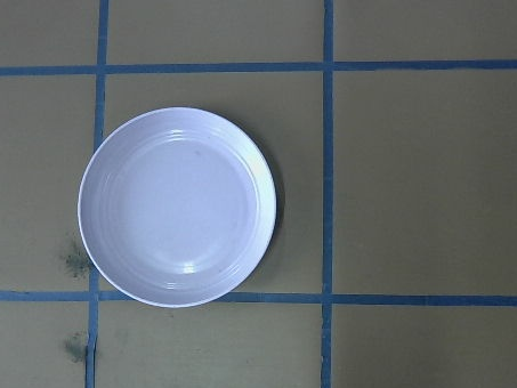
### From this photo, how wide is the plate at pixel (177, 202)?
Around 19.1 cm

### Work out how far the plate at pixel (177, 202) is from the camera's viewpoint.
Around 52.9 cm

